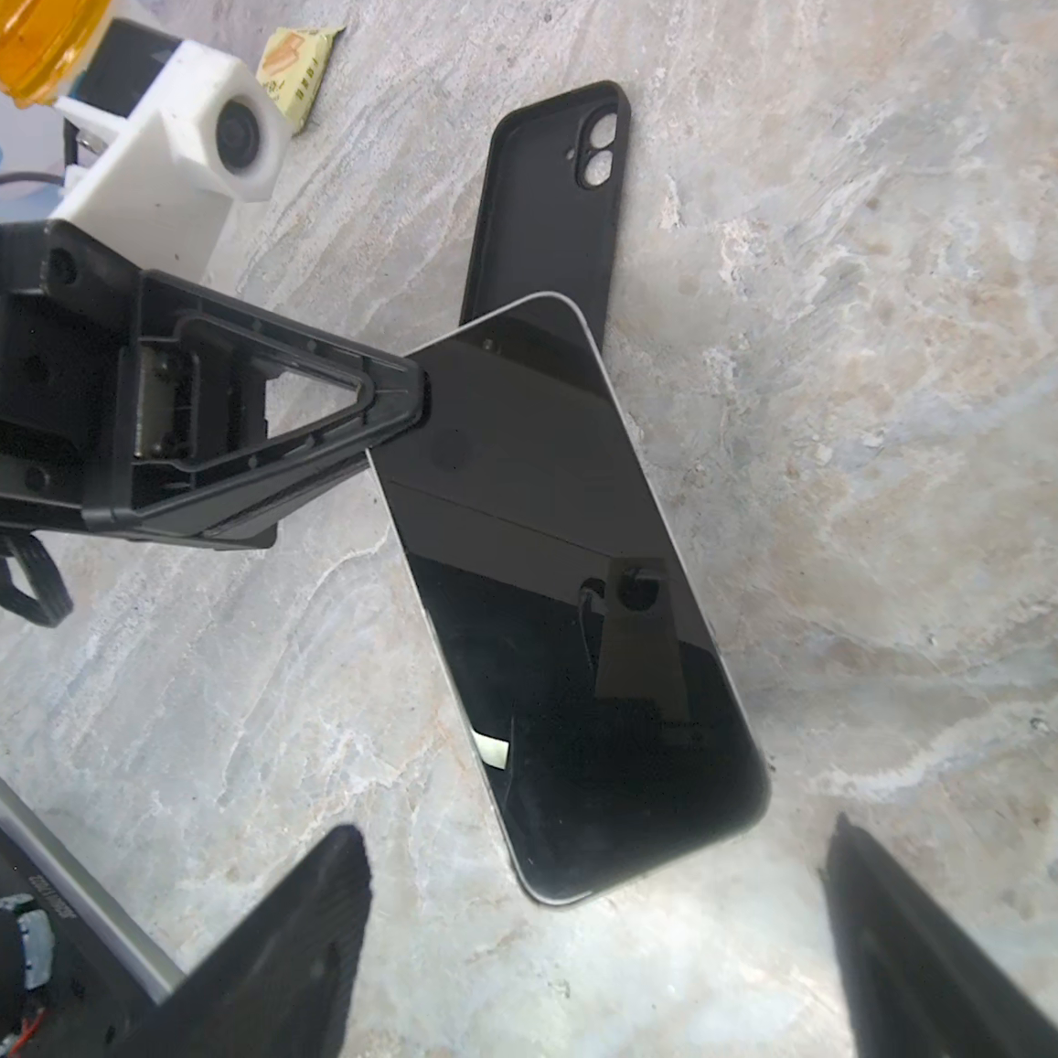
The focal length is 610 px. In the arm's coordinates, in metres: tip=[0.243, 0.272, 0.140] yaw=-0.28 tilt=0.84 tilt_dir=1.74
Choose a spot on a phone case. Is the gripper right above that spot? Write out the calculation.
Phone case: at (545, 199)
Where the gripper would land: (702, 799)
Gap right in the picture ~ -0.079 m
Gap up in the picture ~ 0.233 m
Picture right, in the arm's axes = (cos(yaw), sin(yaw)) = (cos(-0.28), sin(-0.28)) = (0.961, -0.276)
Picture up, in the arm's axes = (-sin(yaw), cos(yaw)) = (0.276, 0.961)
Move = gap right * picture right + gap up * picture up = -0.079 * (0.961, -0.276) + 0.233 * (0.276, 0.961) = (-0.012, 0.246) m
Goal = tip + move = (0.243, 0.272) + (-0.012, 0.246) = (0.231, 0.518) m
Distance to move = sqrt((-0.012)**2 + 0.246**2) = 0.246 m
Lined up (within 0.02 m)? 0.246 >= 0.02, so no
